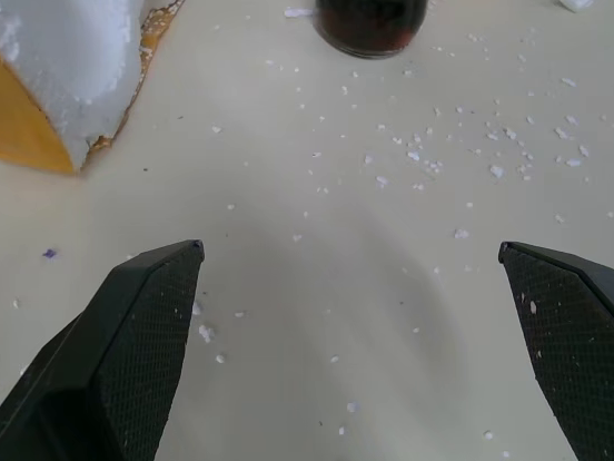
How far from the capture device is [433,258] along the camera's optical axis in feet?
0.58

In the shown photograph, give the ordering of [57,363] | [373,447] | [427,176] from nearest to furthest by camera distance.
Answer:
1. [57,363]
2. [373,447]
3. [427,176]

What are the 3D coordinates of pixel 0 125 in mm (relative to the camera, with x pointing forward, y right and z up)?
(148, -104, 36)

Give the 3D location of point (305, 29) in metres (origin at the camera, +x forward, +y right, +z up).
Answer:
(0.234, -0.001, 0.108)

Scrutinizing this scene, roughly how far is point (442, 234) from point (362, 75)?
0.09 m

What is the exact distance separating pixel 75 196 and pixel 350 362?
0.12m

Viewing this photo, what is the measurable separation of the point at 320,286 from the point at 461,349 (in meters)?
0.06

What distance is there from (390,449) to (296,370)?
0.128 feet

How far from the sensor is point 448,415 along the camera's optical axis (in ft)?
0.48

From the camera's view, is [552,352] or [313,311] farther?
[313,311]

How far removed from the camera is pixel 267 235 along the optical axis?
0.564 ft

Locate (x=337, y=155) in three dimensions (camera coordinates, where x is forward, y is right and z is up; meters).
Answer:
(0.195, 0.013, 0.033)

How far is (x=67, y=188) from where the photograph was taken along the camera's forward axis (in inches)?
6.87

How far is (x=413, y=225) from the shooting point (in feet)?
0.60

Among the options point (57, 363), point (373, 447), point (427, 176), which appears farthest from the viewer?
point (427, 176)

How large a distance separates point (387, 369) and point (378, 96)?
0.13m

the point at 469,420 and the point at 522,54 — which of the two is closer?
the point at 469,420

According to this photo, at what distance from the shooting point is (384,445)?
0.14 meters

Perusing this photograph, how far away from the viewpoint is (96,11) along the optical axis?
0.570ft

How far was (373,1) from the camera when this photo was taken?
201 mm

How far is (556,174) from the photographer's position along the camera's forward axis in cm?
20.6

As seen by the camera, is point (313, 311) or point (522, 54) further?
point (522, 54)

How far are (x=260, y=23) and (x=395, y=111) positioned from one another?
8.8 cm
